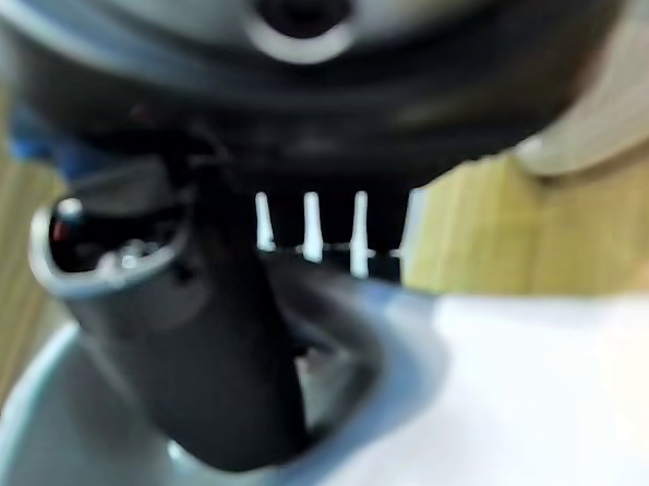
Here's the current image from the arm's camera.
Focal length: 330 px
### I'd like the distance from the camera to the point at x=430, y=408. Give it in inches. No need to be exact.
2 inches

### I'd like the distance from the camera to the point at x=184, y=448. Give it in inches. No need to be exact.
3 inches

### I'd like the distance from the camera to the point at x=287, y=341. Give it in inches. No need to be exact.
3 inches

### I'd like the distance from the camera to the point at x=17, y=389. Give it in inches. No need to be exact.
3 inches

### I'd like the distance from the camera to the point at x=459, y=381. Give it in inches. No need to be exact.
2 inches

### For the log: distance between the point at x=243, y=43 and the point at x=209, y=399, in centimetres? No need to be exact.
6 centimetres

